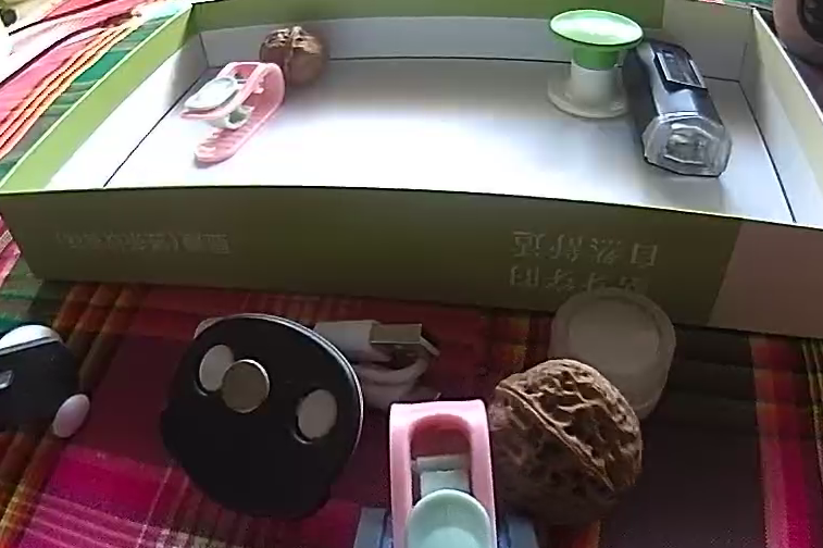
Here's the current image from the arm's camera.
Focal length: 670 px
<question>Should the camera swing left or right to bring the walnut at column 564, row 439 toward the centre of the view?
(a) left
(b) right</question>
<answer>(b)</answer>
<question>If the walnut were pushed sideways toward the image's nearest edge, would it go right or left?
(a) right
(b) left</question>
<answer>(a)</answer>
